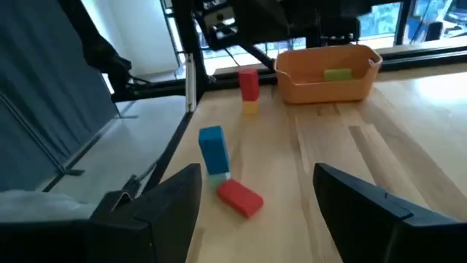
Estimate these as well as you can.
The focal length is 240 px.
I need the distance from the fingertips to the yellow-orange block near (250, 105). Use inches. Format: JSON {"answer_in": 15.9}
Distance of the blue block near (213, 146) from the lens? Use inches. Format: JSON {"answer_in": 12.0}
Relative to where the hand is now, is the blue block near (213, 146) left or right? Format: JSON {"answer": "left"}
